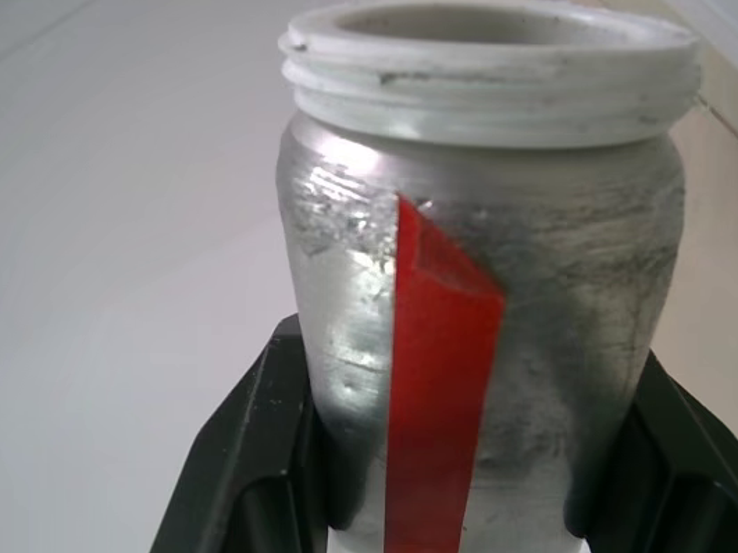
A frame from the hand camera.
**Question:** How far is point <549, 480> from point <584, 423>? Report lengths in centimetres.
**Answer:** 1 cm.

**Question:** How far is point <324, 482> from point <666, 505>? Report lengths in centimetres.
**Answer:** 4 cm.

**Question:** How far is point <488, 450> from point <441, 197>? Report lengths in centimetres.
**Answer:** 3 cm.

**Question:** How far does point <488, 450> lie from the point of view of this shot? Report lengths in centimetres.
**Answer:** 6 cm.

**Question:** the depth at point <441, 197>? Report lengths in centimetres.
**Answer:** 5 cm.

